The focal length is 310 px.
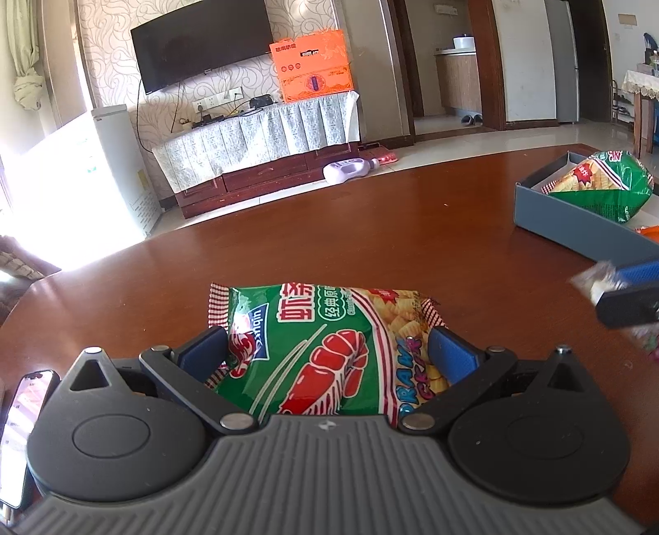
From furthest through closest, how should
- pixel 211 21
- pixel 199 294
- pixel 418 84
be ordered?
pixel 418 84
pixel 211 21
pixel 199 294

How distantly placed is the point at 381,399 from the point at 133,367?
0.08m

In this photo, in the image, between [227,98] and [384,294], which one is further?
[227,98]

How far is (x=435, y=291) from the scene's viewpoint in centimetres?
20.6

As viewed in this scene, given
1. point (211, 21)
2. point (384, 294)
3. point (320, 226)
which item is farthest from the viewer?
point (211, 21)

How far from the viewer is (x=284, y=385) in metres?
0.10

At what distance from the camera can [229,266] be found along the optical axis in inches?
11.40

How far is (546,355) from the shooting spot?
0.450 ft

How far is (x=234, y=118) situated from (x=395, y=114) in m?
1.19

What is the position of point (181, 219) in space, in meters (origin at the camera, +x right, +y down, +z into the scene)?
(-0.940, -0.240, 1.802)

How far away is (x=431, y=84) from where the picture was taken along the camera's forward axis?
3.14 metres

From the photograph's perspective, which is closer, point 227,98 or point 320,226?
point 320,226

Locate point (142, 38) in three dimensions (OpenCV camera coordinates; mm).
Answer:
(-1239, -1460, 1359)

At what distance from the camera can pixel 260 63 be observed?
5.725ft

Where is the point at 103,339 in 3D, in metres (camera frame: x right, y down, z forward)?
(-0.213, 0.078, 0.225)

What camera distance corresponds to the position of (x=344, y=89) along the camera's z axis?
1.57 metres

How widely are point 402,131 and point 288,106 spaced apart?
0.99 m

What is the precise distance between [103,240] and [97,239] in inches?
1.88

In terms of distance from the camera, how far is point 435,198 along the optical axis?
326 mm

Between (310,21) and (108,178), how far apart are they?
1.63 metres

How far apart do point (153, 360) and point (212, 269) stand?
0.22 metres

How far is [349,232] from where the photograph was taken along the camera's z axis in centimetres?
29.8

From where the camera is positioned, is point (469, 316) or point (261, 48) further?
point (261, 48)
